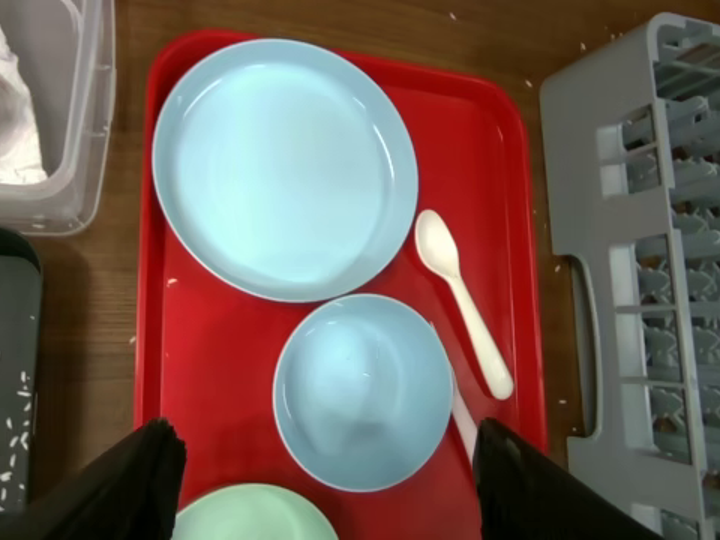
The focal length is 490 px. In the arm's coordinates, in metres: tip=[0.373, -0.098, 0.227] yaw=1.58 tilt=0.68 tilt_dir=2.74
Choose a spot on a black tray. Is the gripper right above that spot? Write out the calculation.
Black tray: pixel (0, 270)
Spot straight below the gripper: (215, 377)
Error right in the image ≈ -0.127 m
Error up in the image ≈ 0.062 m
Image right, in the arm's axes = (cos(yaw), sin(yaw)) = (cos(1.58), sin(1.58)) = (-0.009, 1.000)
Image up, in the arm's axes = (-sin(yaw), cos(yaw)) = (-1.000, -0.009)
Move = error right × image right + error up × image up = -0.127 × (-0.009, 1.000) + 0.062 × (-1.000, -0.009) = (-0.061, -0.128) m
New position = tip + move = (0.373, -0.098) + (-0.061, -0.128) = (0.312, -0.226) m
Distance to move = √((-0.061)² + (-0.128)²) = 0.142 m
Lined up (within 0.02 m)? 0.142 ≥ 0.02, so no
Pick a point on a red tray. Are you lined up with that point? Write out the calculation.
Red tray: pixel (213, 330)
Spot straight below the gripper: (215, 377)
Error right in the image ≈ -0.002 m
Error up in the image ≈ 0.030 m
Image right, in the arm's axes = (cos(yaw), sin(yaw)) = (cos(1.58), sin(1.58)) = (-0.009, 1.000)
Image up, in the arm's axes = (-sin(yaw), cos(yaw)) = (-1.000, -0.009)
Move = error right × image right + error up × image up = -0.002 × (-0.009, 1.000) + 0.030 × (-1.000, -0.009) = (-0.030, -0.002) m
New position = tip + move = (0.373, -0.098) + (-0.030, -0.002) = (0.343, -0.100) m
Distance to move = √((-0.030)² + (-0.002)²) = 0.030 m
Lined up (within 0.02 m)? 0.030 ≥ 0.02, so no
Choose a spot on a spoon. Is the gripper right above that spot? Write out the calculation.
Spoon: pixel (437, 248)
Spot straight below the gripper: (215, 377)
Error right in the image ≈ 0.160 m
Error up in the image ≈ 0.096 m
Image right, in the arm's axes = (cos(yaw), sin(yaw)) = (cos(1.58), sin(1.58)) = (-0.009, 1.000)
Image up, in the arm's axes = (-sin(yaw), cos(yaw)) = (-1.000, -0.009)
Move = error right × image right + error up × image up = 0.160 × (-0.009, 1.000) + 0.096 × (-1.000, -0.009) = (-0.097, 0.159) m
New position = tip + move = (0.373, -0.098) + (-0.097, 0.159) = (0.276, 0.061) m
Distance to move = √((-0.097)² + 0.159²) = 0.186 m
Lined up (within 0.02 m)? 0.186 ≥ 0.02, so no
